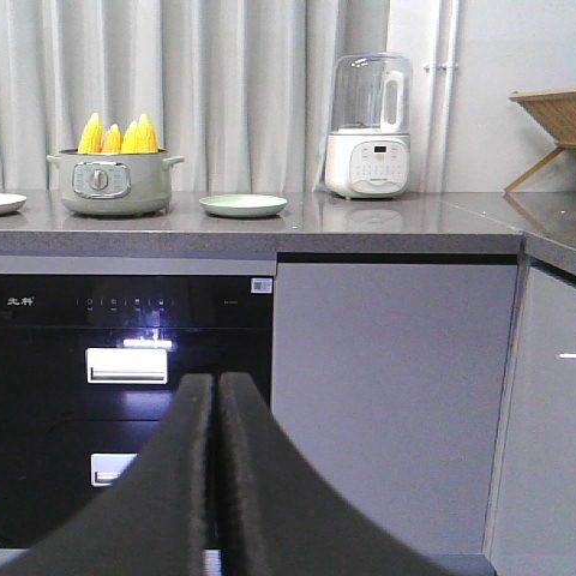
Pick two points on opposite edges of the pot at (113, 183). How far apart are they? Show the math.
True size ≈ 23.3 cm
Edges: (59, 183), (171, 183)
Size in pixels = 171 − 59 = 112 px
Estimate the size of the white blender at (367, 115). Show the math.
True size ≈ 35.7 cm
Edges: (365, 196), (370, 54)
Size in pixels = √((370 − 365)² + (196 − 54)²) = 142 px
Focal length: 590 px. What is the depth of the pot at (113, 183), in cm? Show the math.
Depth = focal length × true size ÷ size in pixels = 590 × 23.3 ÷ 112 = 122.7 cm
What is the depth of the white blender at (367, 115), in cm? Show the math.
Depth = focal length × true size ÷ size in pixels = 590 × 35.7 ÷ 142 = 148.3 cm
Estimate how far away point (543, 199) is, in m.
1.53
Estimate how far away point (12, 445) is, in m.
1.25
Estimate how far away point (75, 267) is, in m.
1.15
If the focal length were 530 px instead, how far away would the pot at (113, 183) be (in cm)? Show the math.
Depth = focal length × true size ÷ size in pixels = 530 × 23.3 ÷ 112 = 110.3 cm
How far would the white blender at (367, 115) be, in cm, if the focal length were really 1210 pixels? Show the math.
Depth = focal length × true size ÷ size in pixels = 1210 × 35.7 ÷ 142 = 304.2 cm
